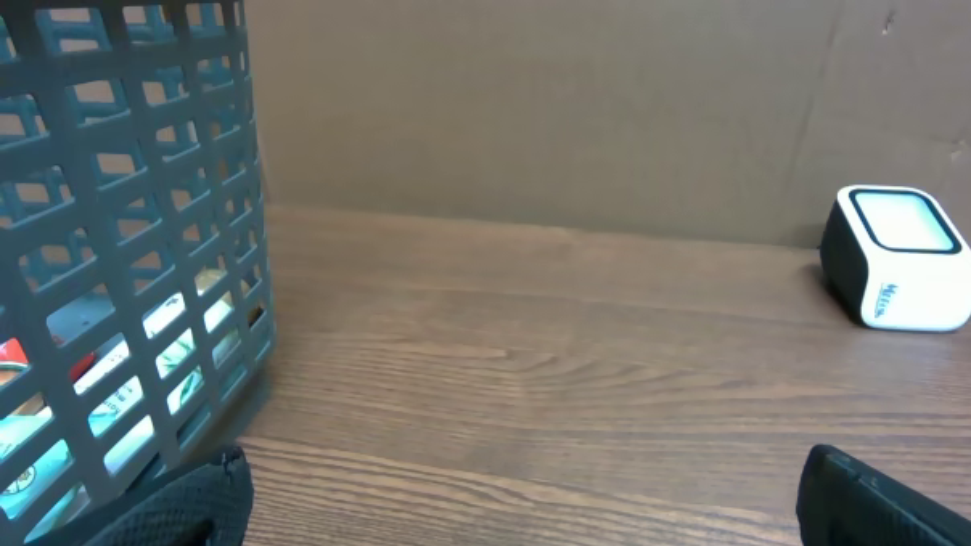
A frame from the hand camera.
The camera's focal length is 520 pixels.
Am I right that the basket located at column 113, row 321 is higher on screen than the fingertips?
Yes
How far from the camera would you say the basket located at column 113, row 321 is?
20.2 centimeters
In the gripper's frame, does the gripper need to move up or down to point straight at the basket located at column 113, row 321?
Down
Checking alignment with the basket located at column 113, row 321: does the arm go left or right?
Left
